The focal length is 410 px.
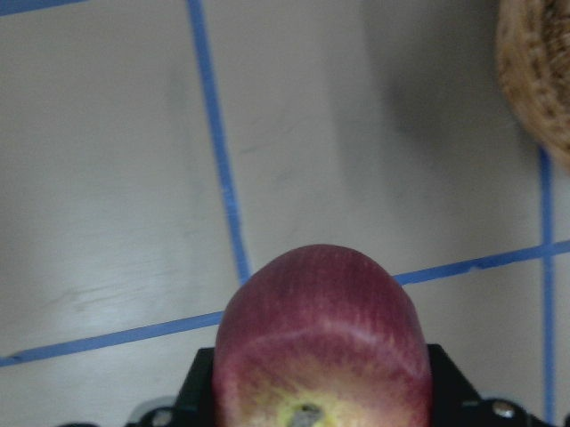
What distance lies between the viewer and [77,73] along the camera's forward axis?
0.273 metres

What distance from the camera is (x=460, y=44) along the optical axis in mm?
289

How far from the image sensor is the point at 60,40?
26.8 centimetres

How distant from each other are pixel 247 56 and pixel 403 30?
0.109 metres

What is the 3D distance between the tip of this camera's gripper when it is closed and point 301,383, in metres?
0.041

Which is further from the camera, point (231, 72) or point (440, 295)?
point (440, 295)

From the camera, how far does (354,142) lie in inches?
11.70

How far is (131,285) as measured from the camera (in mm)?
305

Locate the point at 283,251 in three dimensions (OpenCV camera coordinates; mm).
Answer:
(-2, 28, 309)

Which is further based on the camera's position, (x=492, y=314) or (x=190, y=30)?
(x=492, y=314)

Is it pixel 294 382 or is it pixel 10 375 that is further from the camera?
pixel 10 375

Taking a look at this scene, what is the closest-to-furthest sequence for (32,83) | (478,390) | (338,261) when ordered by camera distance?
(338,261)
(32,83)
(478,390)

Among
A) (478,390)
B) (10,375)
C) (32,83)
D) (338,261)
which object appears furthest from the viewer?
(478,390)

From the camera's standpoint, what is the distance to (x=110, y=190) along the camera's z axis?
0.952ft

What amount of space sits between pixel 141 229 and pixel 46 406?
16.2cm

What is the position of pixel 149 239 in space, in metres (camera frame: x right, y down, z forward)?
(-0.099, 0.019, 0.299)

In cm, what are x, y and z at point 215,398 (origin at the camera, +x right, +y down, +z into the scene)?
(-2.2, 5.8, 13.0)

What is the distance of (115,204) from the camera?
11.50 inches

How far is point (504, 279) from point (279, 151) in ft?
0.676

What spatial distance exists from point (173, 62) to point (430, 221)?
0.712ft

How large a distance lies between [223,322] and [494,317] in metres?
0.279

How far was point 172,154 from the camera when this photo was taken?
28.8 cm

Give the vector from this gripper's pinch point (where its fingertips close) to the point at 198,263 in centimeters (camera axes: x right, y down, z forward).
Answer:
(-7.7, -2.1, 14.6)

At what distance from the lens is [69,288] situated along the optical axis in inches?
11.88

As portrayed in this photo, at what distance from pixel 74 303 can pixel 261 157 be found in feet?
0.574

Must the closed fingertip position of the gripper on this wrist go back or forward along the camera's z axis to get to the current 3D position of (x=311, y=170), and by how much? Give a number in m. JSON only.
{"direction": "forward", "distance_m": 0.139}

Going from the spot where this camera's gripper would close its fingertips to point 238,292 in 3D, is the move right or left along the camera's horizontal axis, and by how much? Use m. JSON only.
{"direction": "left", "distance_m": 0.029}
